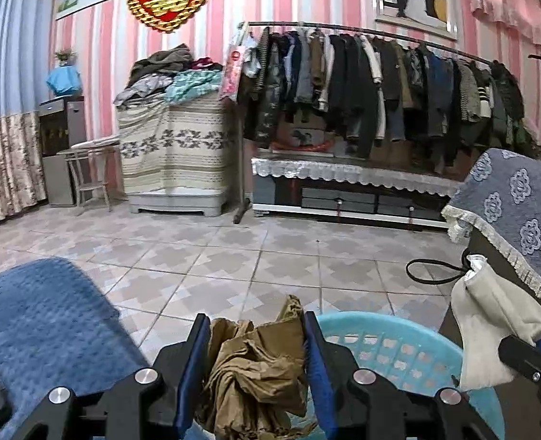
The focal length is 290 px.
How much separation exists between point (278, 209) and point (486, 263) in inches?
72.90

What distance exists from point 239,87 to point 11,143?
2123mm

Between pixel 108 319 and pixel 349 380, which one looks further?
pixel 108 319

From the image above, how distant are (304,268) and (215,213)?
2.839 ft

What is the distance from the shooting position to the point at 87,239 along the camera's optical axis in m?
1.622

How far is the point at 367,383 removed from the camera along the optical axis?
2.63 inches

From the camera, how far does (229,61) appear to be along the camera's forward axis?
1.614 meters

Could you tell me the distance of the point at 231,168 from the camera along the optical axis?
2075 millimetres

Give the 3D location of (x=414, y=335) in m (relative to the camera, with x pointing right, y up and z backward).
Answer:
(0.159, -0.121, -0.277)

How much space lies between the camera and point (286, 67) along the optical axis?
159.5cm

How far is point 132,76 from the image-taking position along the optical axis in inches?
68.14

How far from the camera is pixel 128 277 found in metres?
1.242

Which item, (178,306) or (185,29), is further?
(185,29)

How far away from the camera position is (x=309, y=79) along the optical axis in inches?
60.55

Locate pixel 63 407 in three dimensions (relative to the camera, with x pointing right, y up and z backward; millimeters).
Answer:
(-50, -44, -47)

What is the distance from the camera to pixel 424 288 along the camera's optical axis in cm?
125.1

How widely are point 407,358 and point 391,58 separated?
70.34 inches

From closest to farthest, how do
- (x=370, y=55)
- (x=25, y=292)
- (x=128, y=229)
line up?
1. (x=25, y=292)
2. (x=370, y=55)
3. (x=128, y=229)

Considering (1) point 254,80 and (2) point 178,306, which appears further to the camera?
(1) point 254,80

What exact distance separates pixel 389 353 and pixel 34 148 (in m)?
3.158

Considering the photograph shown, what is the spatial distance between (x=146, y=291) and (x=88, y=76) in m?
2.280

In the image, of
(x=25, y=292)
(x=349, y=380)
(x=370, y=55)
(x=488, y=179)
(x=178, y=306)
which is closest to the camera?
(x=349, y=380)

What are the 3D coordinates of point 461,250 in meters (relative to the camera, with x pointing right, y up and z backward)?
(1.282, -0.172, -1.671)
